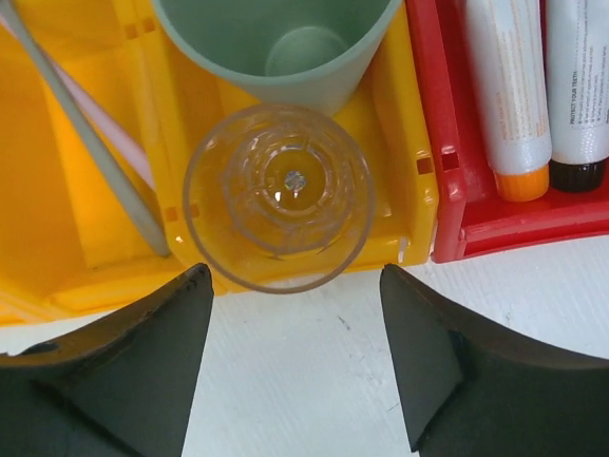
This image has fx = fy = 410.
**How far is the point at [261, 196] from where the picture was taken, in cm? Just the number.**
24.5

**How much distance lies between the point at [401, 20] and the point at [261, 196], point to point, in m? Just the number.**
0.120

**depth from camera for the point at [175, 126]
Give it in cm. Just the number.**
19.2

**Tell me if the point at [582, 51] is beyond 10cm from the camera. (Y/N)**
Y

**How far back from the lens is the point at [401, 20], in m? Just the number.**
0.176

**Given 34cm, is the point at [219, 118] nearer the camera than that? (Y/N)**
Y

